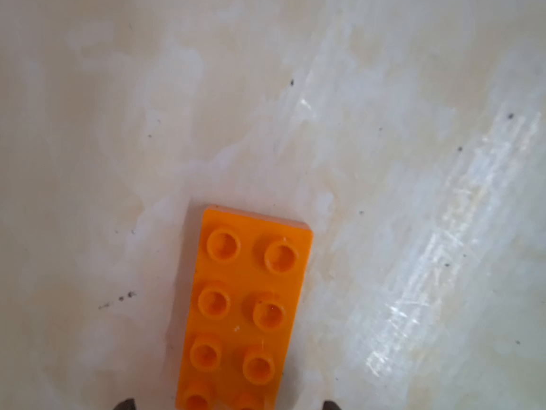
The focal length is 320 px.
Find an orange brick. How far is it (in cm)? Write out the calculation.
Pixel: (252, 255)
Opposite edges: (189, 310), (291, 330)
Apparent size = √((291 − 189)² + (330 − 310)²) = 104 px
Real size ≈ 3.1 cm
Depth = focal length × real size / apparent size = 320 × 3.1 / 104 = 9.5 cm
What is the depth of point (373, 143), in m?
0.09
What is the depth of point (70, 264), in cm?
10.9
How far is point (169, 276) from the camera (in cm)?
10.6
